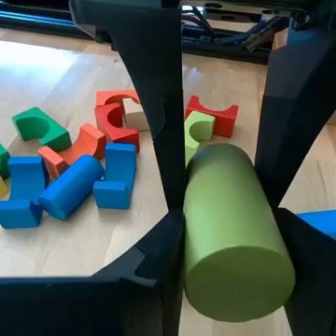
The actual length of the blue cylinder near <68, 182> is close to 6.4cm.
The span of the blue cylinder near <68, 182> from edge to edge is 3.0cm.
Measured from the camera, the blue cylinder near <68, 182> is 27.0cm away.
